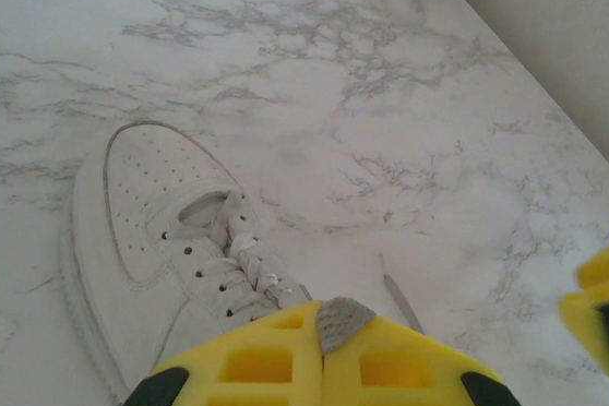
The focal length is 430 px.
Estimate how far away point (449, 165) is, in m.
0.43
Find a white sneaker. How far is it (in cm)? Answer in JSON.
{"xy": [170, 265], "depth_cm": 19.2}
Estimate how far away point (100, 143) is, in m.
0.23
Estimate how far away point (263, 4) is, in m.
0.44
